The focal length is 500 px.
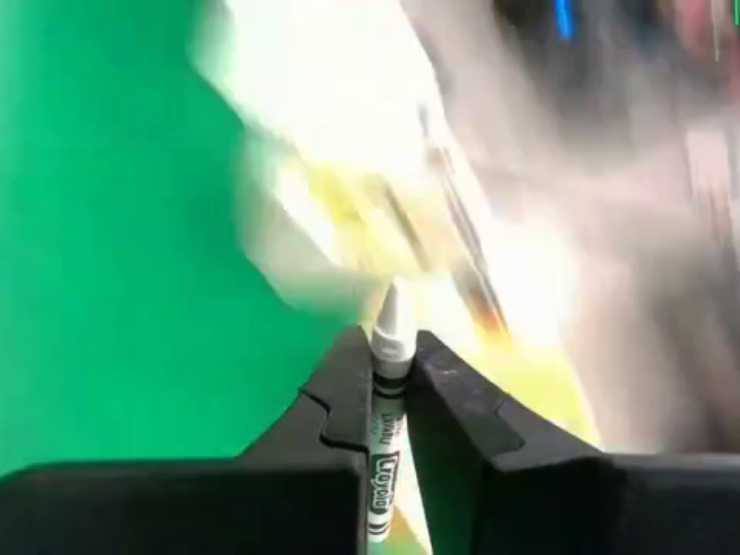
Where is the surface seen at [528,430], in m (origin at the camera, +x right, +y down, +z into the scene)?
(0.020, 0.020, 0.065)

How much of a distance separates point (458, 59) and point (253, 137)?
264.1 centimetres

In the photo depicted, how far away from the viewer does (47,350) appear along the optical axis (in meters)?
0.270

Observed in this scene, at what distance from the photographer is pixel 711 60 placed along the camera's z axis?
2804 mm

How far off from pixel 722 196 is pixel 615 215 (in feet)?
1.873

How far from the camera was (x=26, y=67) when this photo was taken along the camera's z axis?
336mm

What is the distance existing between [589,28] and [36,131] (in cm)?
342.9

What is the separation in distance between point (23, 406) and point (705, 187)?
329.4cm

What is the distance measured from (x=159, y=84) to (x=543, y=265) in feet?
7.210

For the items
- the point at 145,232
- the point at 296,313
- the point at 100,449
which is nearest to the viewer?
the point at 100,449

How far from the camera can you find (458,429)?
67mm

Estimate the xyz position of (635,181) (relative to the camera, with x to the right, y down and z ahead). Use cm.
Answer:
(151.0, -54.8, 285.8)

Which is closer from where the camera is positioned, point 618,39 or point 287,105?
point 287,105

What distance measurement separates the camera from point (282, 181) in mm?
423

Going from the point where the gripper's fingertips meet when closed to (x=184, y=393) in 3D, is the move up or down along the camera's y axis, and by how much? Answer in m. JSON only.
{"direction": "down", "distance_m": 0.054}

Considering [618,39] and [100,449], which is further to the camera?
[618,39]

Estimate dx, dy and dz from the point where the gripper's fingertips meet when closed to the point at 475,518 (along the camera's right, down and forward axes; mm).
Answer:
(6, 12, -47)

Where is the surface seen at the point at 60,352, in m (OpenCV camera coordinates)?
(-0.174, 0.042, 0.274)

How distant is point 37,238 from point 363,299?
0.224 metres

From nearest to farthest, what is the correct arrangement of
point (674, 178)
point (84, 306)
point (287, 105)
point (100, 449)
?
point (100, 449)
point (84, 306)
point (287, 105)
point (674, 178)

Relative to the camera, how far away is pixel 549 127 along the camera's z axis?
116.31 inches

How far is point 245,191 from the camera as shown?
1.333 ft

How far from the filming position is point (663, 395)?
7.935 ft

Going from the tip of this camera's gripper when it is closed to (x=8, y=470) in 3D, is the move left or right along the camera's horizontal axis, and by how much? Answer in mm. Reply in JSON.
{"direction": "left", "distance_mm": 185}

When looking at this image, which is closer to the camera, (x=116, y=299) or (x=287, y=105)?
(x=116, y=299)

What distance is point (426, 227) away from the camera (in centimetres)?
49.5

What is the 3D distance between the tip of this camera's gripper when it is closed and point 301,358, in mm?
269
